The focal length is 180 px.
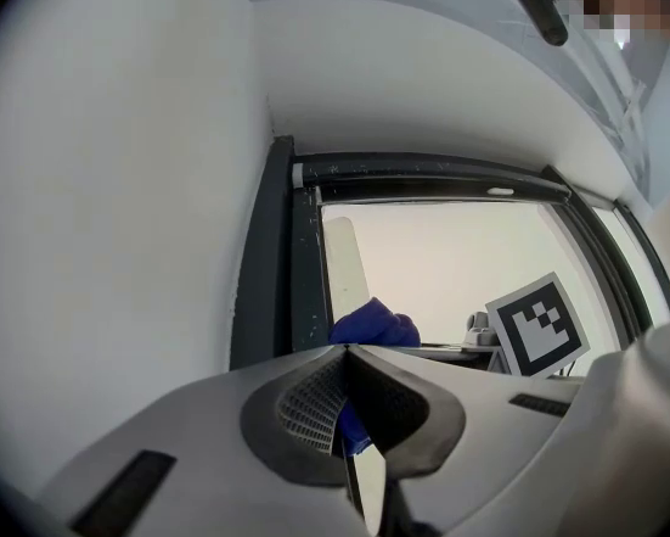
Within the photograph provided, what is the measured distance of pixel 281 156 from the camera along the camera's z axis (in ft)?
0.871

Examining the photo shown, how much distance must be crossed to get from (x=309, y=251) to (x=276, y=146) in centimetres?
22.6

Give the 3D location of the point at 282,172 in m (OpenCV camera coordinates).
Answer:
(-0.077, -0.138, 0.241)

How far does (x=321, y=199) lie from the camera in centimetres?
26.7

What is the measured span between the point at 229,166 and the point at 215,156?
0.025 m

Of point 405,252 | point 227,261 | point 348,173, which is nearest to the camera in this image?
point 227,261

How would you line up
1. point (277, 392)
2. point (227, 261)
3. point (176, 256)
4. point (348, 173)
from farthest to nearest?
point (348, 173), point (227, 261), point (176, 256), point (277, 392)

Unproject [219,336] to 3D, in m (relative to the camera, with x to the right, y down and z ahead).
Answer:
(-0.083, 0.050, 0.119)

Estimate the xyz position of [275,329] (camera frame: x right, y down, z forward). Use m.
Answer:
(-0.048, 0.049, 0.143)

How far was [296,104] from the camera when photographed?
10.09 inches

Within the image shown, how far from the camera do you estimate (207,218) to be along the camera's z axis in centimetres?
11.8

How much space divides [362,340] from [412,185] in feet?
0.850

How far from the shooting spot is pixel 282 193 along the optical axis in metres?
0.221

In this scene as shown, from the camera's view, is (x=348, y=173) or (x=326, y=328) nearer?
(x=326, y=328)

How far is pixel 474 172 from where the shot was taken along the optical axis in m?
0.269

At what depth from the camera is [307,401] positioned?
7.6 cm

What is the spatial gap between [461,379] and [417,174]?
302 mm

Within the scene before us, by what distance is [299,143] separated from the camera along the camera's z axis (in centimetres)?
32.6

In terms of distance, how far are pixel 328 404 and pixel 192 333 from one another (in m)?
0.089

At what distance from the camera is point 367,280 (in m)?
0.289

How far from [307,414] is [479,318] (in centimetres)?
17.2

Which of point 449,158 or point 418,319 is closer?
point 418,319

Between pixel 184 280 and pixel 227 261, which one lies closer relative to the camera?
pixel 184 280
